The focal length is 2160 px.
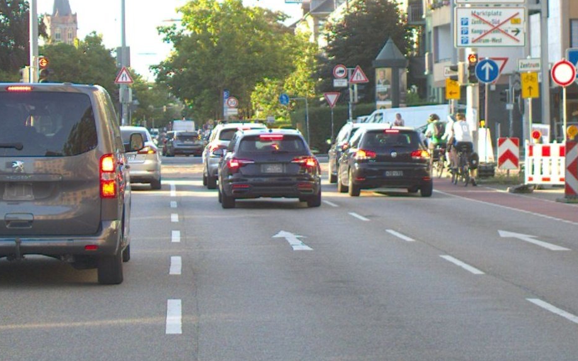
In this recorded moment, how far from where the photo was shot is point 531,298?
756 inches

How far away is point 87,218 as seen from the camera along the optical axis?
62.8 ft

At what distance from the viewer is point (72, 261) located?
19856 mm

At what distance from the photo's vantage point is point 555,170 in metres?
49.1

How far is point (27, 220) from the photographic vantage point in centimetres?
1911

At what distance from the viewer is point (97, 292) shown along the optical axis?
19641mm

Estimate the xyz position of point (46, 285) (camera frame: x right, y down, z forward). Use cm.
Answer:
(-231, 99, 2044)

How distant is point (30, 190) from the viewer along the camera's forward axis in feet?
62.7

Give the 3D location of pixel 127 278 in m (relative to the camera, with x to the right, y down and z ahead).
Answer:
(-1.47, 0.89, 19.64)

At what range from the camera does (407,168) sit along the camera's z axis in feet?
147

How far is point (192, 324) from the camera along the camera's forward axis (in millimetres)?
16558

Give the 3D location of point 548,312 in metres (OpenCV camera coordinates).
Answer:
(2.12, 1.07, 17.79)
